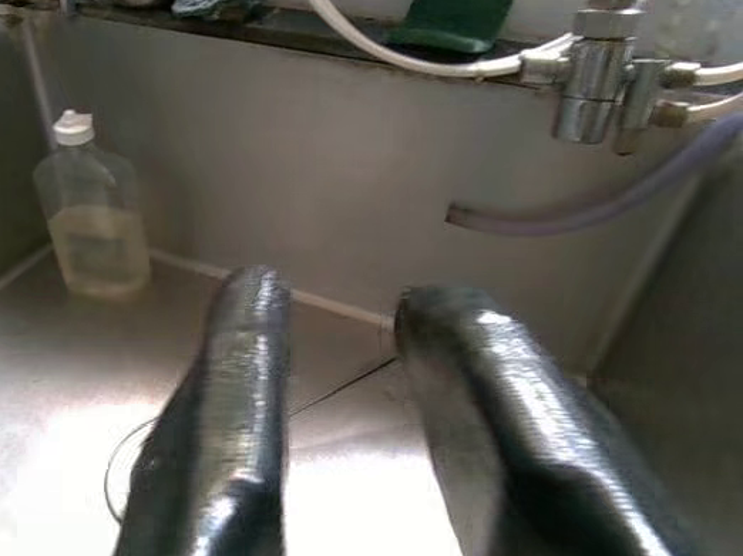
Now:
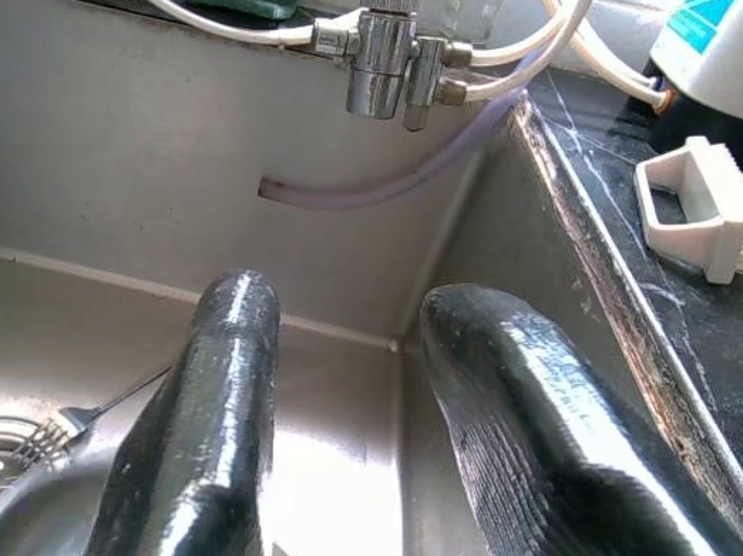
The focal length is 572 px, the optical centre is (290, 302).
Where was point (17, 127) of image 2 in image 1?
[230, 160]
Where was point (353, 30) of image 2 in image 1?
[563, 59]
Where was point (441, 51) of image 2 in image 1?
[660, 73]
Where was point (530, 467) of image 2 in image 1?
on the gripper
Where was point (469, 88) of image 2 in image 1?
[690, 109]
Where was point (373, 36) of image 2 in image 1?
[585, 63]
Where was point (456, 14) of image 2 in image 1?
[674, 33]
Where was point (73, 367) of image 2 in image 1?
hidden
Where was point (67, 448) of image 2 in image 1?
hidden
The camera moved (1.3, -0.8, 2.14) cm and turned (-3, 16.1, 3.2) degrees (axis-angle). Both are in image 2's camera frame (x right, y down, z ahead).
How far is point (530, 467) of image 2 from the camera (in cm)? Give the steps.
Match in image 1: it moves with the camera, so can't triangulate
Depth by eye ≈ 6.2 cm
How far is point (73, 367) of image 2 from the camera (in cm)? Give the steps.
Match in image 1: hidden, so can't triangulate
Depth by eye ≈ 42.3 cm
